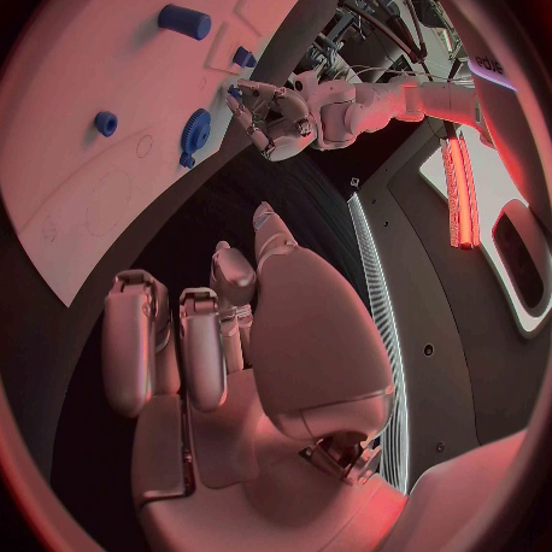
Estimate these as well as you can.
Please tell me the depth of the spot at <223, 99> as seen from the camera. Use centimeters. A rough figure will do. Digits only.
20
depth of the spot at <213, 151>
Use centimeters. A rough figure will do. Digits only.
31
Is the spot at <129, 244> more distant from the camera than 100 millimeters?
yep
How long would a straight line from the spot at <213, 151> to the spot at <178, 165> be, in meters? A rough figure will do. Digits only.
0.13
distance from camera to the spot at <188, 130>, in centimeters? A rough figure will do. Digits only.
17
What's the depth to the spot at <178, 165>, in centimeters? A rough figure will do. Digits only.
21
